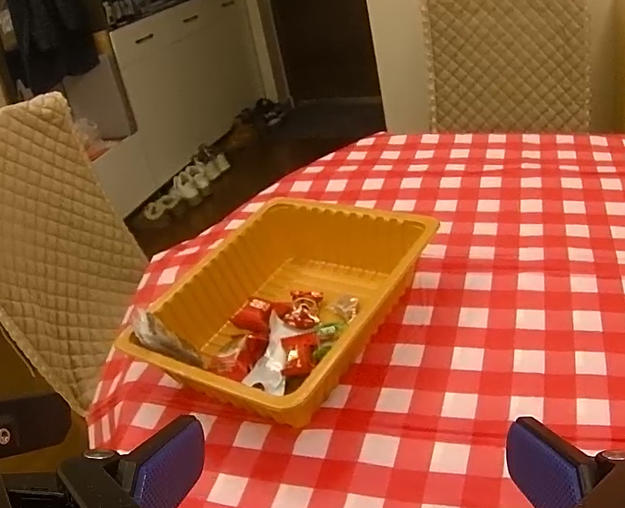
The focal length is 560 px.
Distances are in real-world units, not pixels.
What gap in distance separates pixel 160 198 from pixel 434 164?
2.11 m

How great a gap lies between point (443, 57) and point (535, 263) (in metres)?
0.96

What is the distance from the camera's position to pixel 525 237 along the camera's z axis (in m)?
0.62

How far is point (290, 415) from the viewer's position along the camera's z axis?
1.426 feet

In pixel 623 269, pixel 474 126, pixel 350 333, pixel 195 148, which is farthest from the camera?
pixel 195 148

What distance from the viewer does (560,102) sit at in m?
1.32

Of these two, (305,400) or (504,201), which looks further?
(504,201)

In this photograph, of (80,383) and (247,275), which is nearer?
(247,275)

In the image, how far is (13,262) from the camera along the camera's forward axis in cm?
97.1

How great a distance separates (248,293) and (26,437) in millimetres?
460

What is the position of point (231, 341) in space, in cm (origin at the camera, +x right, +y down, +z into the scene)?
(-7.7, 8.2, 52.8)

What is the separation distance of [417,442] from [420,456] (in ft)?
0.05

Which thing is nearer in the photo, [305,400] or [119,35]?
[305,400]

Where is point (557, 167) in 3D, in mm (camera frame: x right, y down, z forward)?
(349, -128, 755)

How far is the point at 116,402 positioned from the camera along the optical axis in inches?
21.49

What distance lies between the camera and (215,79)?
3.07 m

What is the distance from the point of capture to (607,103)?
1.45m

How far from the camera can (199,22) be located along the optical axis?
2871 mm

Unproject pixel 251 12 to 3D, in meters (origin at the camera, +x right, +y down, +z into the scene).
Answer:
(-0.395, -1.497, 3.279)

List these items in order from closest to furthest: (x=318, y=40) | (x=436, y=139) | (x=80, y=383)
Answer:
(x=436, y=139), (x=80, y=383), (x=318, y=40)

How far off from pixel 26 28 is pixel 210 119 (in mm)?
1239

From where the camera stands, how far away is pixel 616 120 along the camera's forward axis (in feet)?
4.68

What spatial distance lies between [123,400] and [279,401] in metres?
0.21
